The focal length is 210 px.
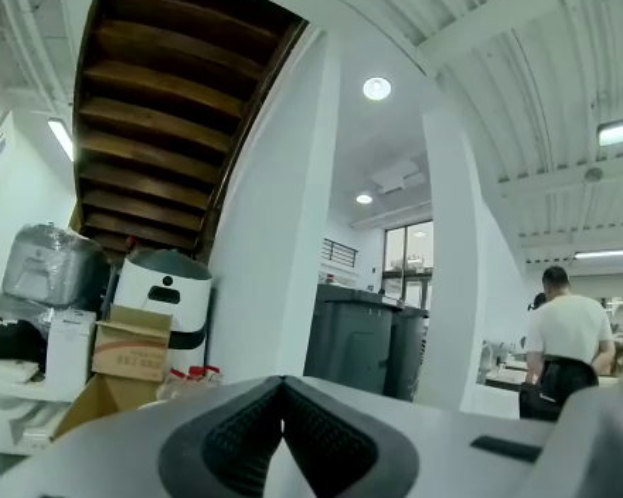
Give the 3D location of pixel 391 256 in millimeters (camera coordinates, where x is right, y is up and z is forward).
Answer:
(2892, -250, 7640)

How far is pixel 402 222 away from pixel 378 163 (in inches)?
92.83

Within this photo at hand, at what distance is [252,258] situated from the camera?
903 millimetres

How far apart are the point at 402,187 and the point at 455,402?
6.667 meters

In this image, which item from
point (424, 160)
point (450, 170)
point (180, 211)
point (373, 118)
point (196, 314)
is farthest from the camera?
point (424, 160)

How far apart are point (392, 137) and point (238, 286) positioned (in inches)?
221.91

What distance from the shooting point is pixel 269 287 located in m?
0.672

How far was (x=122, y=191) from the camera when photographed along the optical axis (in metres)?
1.473

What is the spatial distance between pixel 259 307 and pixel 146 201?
175.0cm

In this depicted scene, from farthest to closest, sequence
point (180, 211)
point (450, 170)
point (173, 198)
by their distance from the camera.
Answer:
1. point (180, 211)
2. point (173, 198)
3. point (450, 170)

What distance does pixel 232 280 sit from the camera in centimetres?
109.4

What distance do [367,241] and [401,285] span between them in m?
1.915

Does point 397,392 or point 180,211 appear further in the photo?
point 180,211

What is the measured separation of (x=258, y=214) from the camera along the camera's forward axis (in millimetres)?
1007

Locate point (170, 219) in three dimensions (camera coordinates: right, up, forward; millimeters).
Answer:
(-1302, 300, 1748)

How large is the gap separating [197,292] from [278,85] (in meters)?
1.647

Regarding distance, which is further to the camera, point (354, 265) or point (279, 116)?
point (354, 265)

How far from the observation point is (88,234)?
58.42 inches

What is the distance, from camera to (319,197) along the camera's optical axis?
67.7 cm

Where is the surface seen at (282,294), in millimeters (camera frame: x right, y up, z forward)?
(-81, -130, 588)

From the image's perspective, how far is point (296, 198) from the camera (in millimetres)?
685

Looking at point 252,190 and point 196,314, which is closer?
point 196,314

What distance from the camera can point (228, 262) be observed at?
1.298 metres
